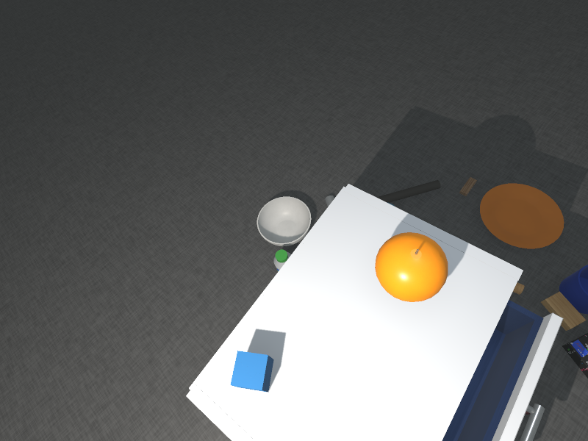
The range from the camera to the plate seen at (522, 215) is 92.3 cm.
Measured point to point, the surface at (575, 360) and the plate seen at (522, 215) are 36.1 cm apart.
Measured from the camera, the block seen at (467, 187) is 97.8 cm away.
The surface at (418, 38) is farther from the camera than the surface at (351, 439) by 96.2 cm.
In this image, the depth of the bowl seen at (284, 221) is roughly 100.9 cm.
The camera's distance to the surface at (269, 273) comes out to 94.0 cm.
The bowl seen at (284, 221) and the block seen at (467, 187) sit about 53.0 cm from each other.
